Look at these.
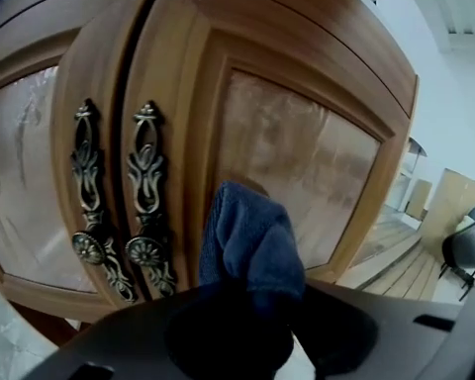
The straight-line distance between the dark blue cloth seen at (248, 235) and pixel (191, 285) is 8 cm.
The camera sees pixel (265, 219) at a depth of 8 cm.
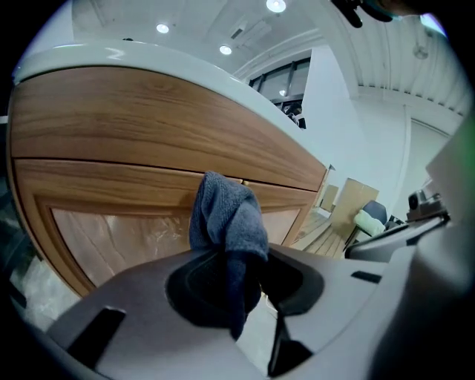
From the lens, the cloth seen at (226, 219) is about 8 cm away.
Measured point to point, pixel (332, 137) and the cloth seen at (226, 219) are 269 cm apart.
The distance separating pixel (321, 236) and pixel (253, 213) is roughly 160 cm.
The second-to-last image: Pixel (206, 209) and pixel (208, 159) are 3 cm apart.
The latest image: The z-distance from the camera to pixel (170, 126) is 7 cm.
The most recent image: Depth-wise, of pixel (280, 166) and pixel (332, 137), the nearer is pixel (280, 166).
